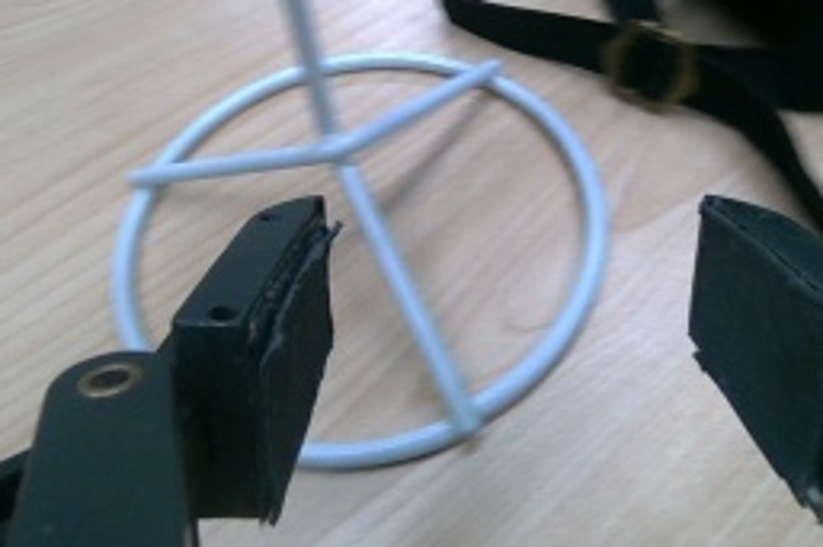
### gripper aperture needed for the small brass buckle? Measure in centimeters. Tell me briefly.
About 2.7 cm.

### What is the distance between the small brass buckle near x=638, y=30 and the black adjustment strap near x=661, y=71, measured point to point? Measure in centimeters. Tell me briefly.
I get 1.5 cm.

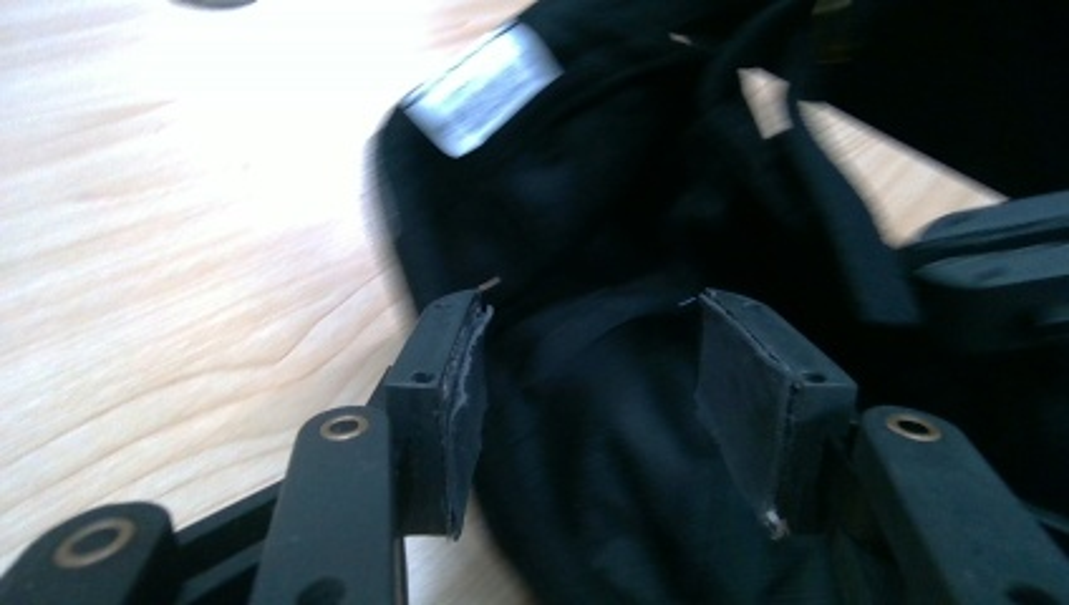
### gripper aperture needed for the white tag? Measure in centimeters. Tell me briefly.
About 1.8 cm.

